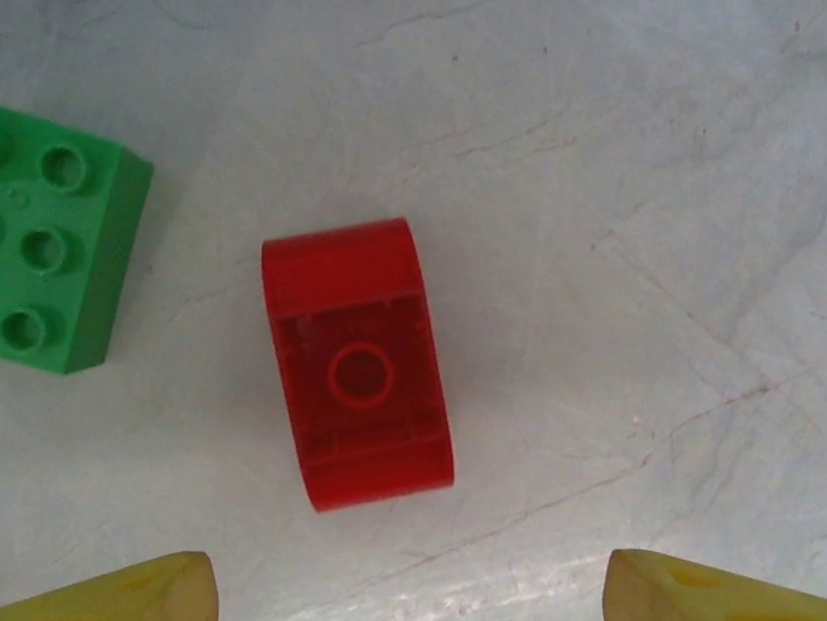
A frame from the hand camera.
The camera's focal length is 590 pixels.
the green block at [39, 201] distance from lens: 11.4 cm
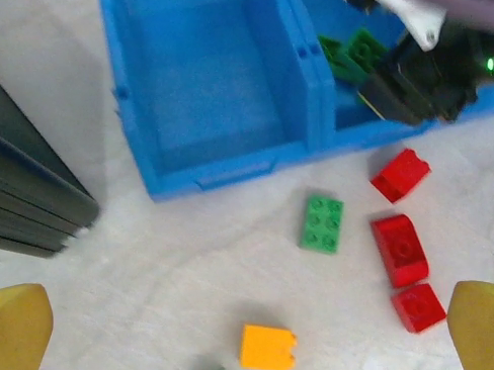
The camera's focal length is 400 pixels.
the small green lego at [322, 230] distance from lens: 35.9 cm
